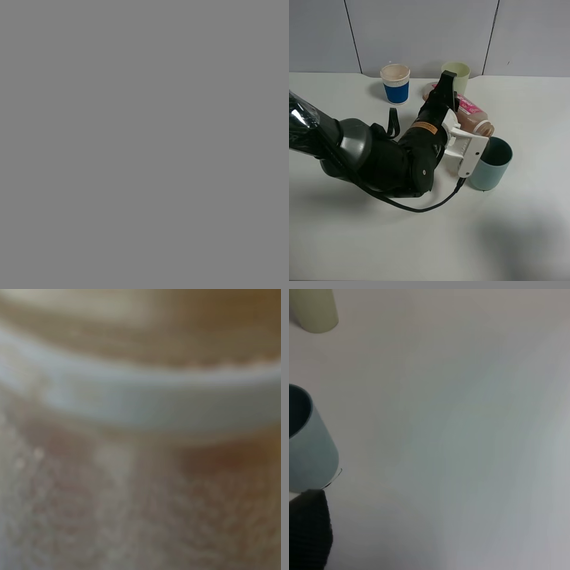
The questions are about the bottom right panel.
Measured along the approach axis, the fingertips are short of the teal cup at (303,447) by 5 inches.
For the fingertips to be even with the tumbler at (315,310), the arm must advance 13 inches.
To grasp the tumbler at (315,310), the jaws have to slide left.
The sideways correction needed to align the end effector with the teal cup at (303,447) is 5 inches to the left.
